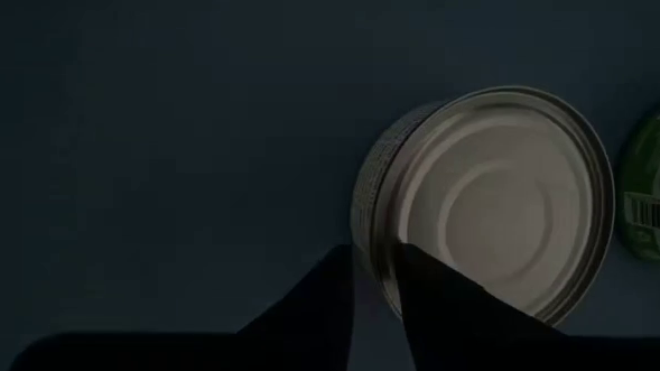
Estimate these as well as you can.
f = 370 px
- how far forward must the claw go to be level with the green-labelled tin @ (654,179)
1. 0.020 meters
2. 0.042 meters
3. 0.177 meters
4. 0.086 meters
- 2
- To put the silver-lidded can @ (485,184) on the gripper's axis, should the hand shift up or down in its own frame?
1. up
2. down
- 1
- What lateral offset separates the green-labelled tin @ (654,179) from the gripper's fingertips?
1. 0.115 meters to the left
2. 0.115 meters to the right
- 2
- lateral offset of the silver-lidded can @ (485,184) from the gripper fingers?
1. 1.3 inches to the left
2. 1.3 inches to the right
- 2
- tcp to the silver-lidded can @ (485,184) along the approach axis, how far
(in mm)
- 9 millimeters
